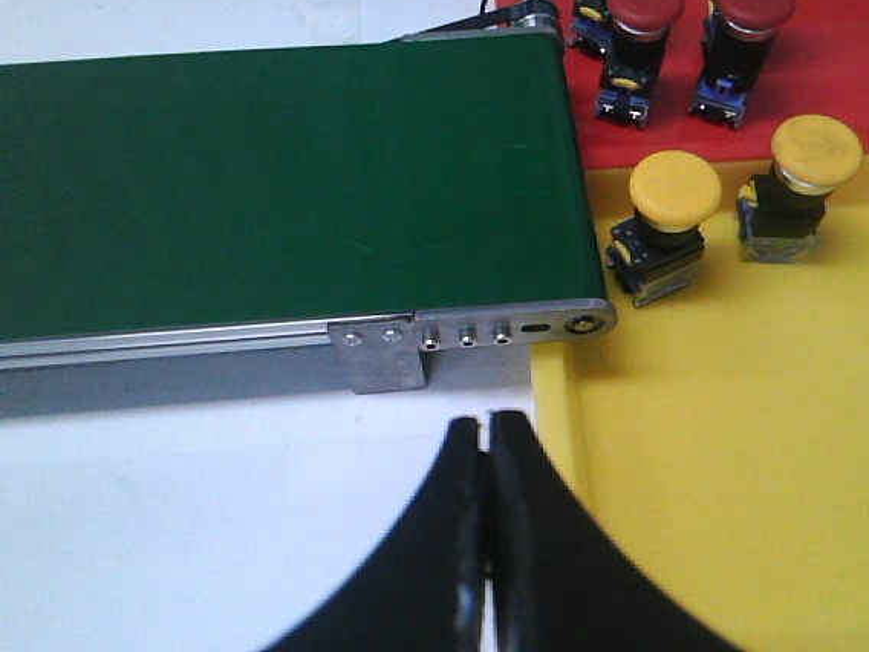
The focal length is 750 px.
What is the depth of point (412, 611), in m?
0.07
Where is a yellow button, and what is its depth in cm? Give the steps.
Pixel: (675, 189)
Endpoints: (644, 158), (705, 219)
Span in pixels = √((705 - 644)² + (219 - 158)²) = 86 px
True span ≈ 3.7 cm
Distance = focal length · true span / span in pixels = 750 · 3.7 / 86 = 32.3 cm
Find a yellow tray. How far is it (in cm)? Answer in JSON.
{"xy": [767, 433], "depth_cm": 33.5}
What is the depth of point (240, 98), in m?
0.35
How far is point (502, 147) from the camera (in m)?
0.33
